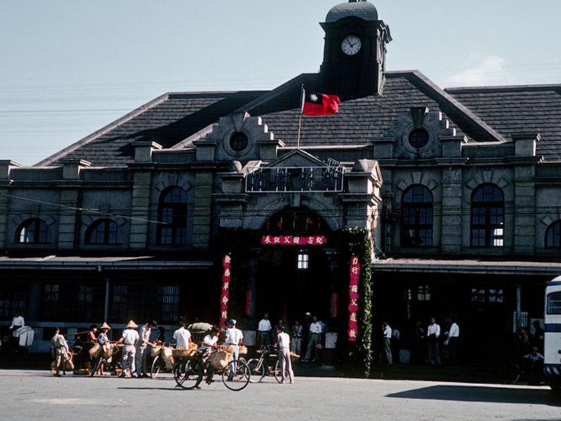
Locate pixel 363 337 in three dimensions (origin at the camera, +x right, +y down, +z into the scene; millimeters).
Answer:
(2947, 4503, 28703)

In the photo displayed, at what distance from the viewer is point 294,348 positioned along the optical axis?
30533mm

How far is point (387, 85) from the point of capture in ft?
127

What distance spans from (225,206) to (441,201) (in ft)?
29.1

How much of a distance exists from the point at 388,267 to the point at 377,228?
2722 millimetres

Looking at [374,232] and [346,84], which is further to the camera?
[346,84]

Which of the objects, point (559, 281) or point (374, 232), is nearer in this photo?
point (559, 281)

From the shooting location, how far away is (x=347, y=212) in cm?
3005

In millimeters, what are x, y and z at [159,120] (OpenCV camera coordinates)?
(-6128, -4556, 41196)

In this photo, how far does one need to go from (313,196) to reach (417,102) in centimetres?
914

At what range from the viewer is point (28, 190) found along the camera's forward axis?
37.8 meters

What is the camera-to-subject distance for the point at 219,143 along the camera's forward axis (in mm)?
35674

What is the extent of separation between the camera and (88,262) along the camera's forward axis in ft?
108

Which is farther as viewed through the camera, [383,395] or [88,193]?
[88,193]

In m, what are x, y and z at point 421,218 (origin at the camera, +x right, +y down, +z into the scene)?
(5.87, 0.35, 33.60)

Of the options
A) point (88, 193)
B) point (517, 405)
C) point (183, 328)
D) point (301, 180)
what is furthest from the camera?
point (88, 193)

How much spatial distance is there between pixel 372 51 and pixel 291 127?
5.35 meters

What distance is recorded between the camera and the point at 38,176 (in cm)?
3769

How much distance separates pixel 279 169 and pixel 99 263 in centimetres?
822

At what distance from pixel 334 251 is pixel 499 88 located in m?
14.0

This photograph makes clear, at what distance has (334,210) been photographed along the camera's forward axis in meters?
30.2

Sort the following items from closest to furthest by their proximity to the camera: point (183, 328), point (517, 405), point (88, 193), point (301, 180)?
point (517, 405), point (183, 328), point (301, 180), point (88, 193)

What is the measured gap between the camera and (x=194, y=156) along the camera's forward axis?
36.0 m
